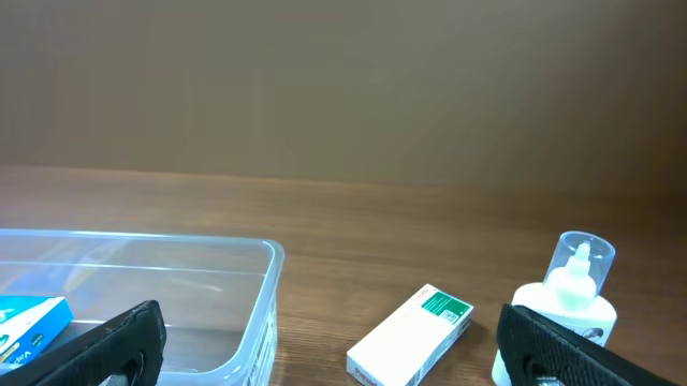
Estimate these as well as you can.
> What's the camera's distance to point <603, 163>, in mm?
Looking through the camera, point <603, 163> is about 577 mm away.
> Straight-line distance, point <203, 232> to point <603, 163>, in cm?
The distance of point <203, 232> from point <603, 163> is about 64.7 cm.
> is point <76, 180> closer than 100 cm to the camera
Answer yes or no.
yes
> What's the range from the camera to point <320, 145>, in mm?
Point <320, 145> lies at roughly 620 mm from the camera.
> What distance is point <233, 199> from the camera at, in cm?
Relative to the camera, point <233, 199> sits at a depth of 57.5 cm.
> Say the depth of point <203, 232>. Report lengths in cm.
The estimated depth of point <203, 232> from the camera is 48.5 cm.
